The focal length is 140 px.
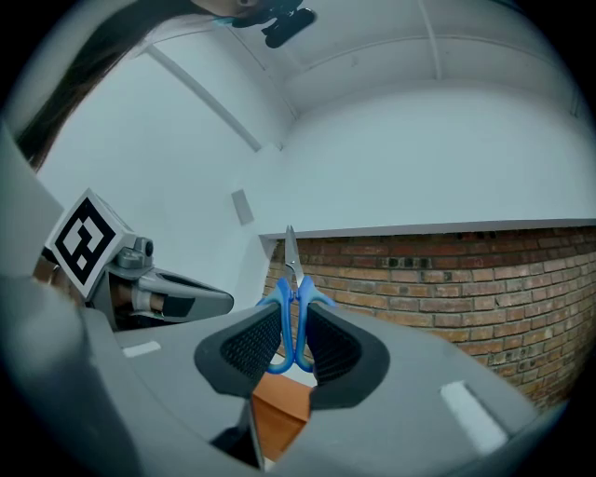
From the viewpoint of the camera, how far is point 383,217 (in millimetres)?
508

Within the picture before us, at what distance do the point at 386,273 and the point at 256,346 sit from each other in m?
0.634

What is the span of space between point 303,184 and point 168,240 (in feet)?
2.743

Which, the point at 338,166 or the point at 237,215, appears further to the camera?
the point at 237,215

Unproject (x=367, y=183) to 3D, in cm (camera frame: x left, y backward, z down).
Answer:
(-33.2, -60.5, -24.6)

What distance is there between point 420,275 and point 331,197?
542 mm

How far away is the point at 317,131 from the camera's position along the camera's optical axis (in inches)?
41.65

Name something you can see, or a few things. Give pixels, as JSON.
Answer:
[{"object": "scissors", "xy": [293, 299]}, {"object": "box", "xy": [280, 410]}]

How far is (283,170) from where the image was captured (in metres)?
1.047

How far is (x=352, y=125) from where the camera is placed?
85.8 centimetres

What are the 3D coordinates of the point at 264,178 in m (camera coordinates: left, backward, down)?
(0.233, -0.947, -0.409)

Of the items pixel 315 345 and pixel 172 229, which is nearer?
pixel 315 345

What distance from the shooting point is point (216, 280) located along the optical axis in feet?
2.515

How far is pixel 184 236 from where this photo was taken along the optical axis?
25.69 inches

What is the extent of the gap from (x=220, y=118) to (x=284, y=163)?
2.075ft

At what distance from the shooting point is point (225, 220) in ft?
2.797

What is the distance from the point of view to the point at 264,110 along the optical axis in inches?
41.85

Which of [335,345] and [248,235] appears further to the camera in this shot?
[248,235]
